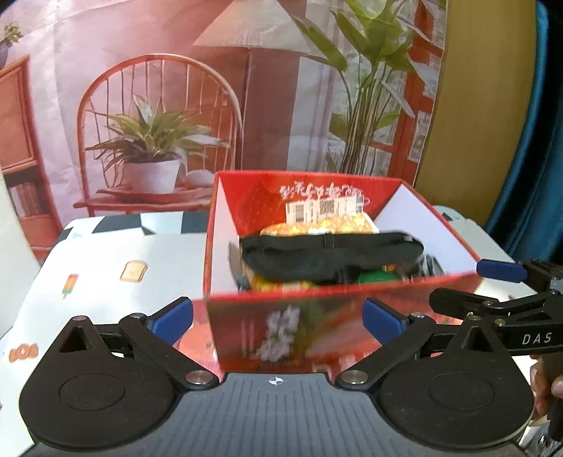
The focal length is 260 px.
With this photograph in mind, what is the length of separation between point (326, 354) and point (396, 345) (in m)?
0.205

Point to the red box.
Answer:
(427, 225)

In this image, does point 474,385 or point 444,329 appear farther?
point 444,329

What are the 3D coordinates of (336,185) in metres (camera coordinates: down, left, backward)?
(-0.073, -0.091, -0.385)

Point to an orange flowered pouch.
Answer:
(318,227)

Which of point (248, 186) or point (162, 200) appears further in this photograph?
point (162, 200)

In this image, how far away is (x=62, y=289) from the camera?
0.296 meters

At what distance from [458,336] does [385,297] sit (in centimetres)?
14.1

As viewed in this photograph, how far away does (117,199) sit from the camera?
578mm

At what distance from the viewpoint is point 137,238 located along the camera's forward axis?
0.417 m

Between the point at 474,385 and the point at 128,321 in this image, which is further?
the point at 128,321

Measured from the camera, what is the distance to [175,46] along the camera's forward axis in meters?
0.400

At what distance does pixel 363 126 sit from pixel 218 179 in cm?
41.9

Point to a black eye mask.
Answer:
[330,255]

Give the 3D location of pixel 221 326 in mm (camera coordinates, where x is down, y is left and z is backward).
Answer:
(74, 44, -197)

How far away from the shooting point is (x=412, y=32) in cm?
42.5

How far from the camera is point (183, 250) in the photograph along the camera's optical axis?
40.2 cm

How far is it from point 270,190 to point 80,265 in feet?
1.109

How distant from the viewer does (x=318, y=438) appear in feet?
0.127

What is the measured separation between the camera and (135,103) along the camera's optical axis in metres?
0.453
